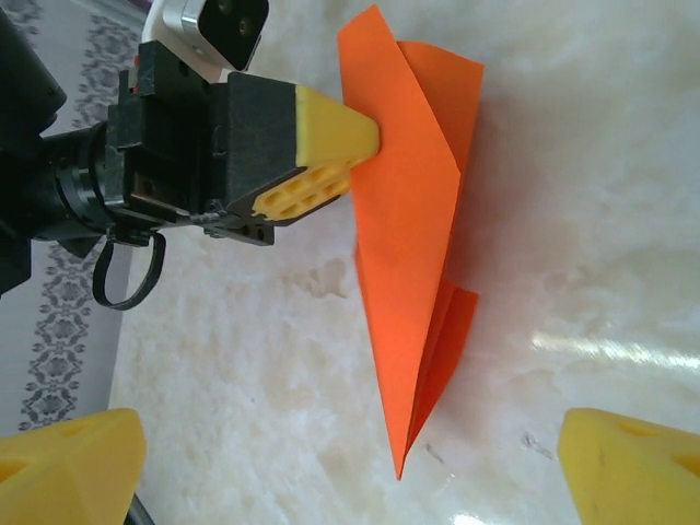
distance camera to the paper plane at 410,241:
16.5 centimeters
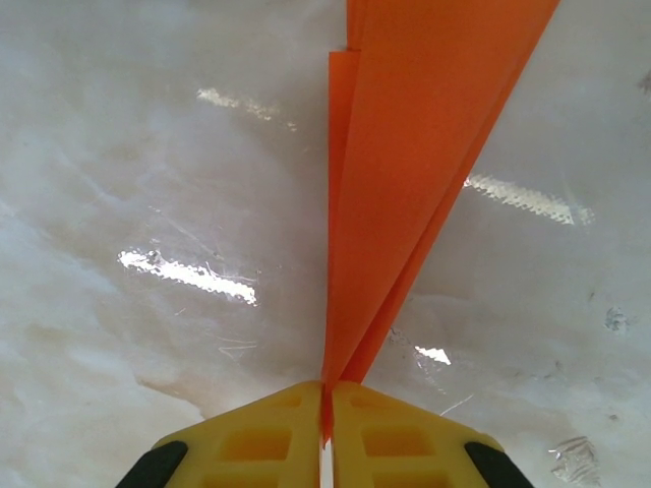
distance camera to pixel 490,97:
8.8 centimeters
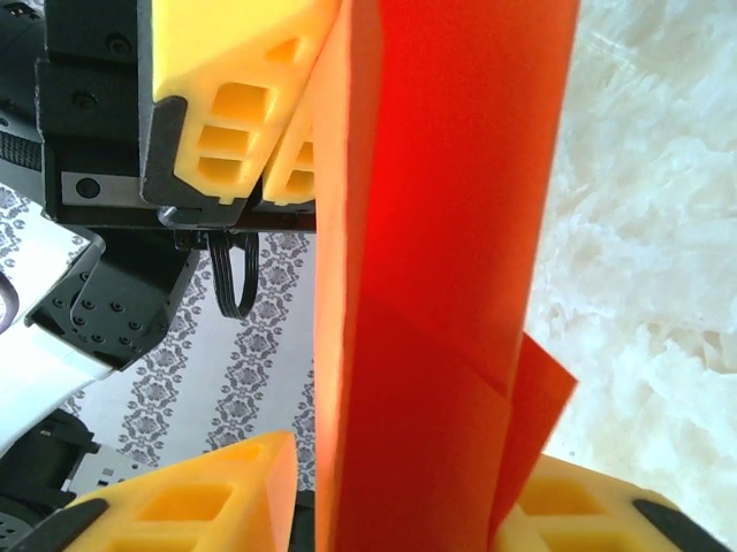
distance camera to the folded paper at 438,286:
5.3 centimeters
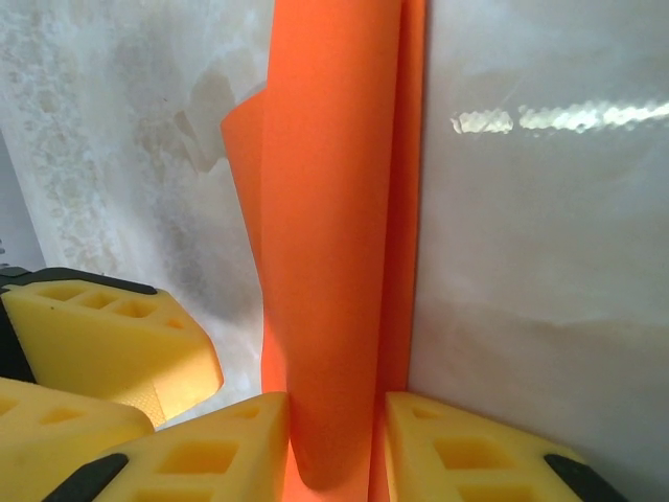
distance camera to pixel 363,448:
9.0 centimeters
